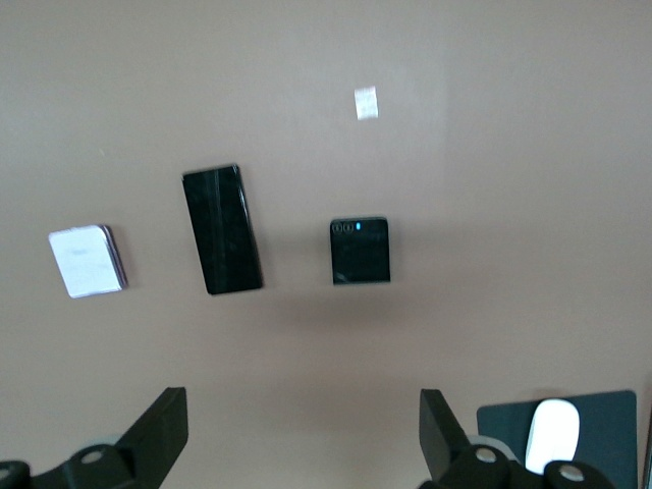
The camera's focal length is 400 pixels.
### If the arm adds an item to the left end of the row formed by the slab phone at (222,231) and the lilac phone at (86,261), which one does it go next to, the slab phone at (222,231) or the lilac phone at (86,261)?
The lilac phone

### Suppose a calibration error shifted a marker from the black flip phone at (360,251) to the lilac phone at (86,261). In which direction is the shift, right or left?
Left

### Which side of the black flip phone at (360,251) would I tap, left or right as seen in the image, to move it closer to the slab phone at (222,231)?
Right

